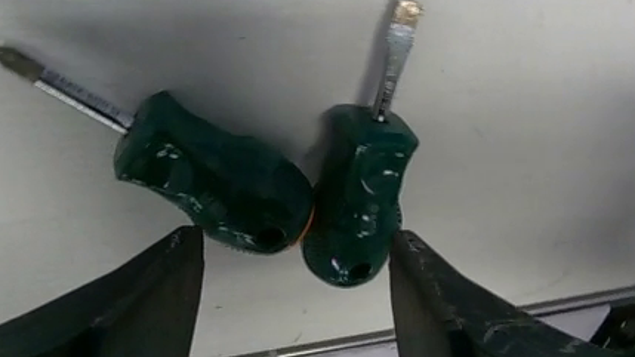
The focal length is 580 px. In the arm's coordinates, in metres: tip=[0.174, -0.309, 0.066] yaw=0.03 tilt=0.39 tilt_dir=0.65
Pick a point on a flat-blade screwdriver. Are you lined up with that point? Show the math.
Flat-blade screwdriver: at (360, 193)
Spot straight below the gripper: (269, 184)
Error right in the picture ≈ 0.029 m
Error up in the picture ≈ -0.012 m
Picture right, in the arm's axes = (cos(yaw), sin(yaw)) = (cos(0.03), sin(0.03)) = (1.000, 0.030)
Picture up, in the arm's axes = (-sin(yaw), cos(yaw)) = (-0.030, 1.000)
Move = error right × picture right + error up × picture up = 0.029 × (1.000, 0.030) + (-0.012) × (-0.030, 1.000) = (0.029, -0.011) m
Target = tip + move = (0.174, -0.309) + (0.029, -0.011) = (0.203, -0.320) m
Distance to move = √(0.029² + (-0.011)²) = 0.031 m
Lined up (within 0.02 m)? 0.031 ≥ 0.02, so no
